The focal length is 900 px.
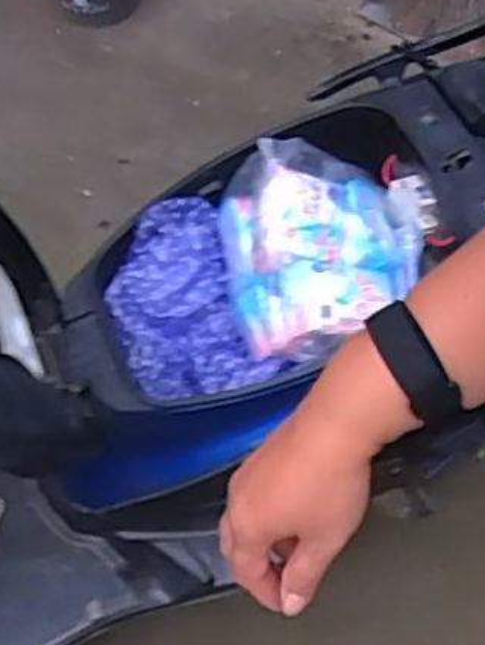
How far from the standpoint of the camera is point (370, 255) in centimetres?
102.5

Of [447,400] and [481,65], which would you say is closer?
[447,400]

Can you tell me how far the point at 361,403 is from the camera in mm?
473

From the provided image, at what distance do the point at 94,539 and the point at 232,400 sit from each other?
340 mm

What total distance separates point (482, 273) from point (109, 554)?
0.843 m

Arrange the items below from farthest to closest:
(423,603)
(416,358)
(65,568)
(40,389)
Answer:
(423,603) → (65,568) → (40,389) → (416,358)

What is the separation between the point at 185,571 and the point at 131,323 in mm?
309

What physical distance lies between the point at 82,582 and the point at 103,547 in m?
0.047

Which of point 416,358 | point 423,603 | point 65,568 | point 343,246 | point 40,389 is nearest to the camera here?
point 416,358

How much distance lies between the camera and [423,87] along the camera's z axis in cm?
109.1

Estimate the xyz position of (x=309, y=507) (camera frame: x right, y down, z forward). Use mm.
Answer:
(37, 97, 487)

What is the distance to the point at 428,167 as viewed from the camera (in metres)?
1.060

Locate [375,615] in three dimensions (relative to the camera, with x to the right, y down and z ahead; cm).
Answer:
(21.0, 45.4, 143.6)

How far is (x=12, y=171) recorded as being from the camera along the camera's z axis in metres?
2.077

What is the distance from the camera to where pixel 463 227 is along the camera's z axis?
3.412 ft

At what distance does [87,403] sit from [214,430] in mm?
142

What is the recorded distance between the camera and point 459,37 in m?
1.118

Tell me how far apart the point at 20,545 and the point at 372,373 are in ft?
2.794

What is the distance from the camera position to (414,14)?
2.450 metres

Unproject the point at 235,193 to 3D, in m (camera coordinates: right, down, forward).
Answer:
(-0.007, -0.159, 1.095)

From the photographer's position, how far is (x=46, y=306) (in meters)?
1.056

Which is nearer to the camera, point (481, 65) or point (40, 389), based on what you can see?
point (40, 389)
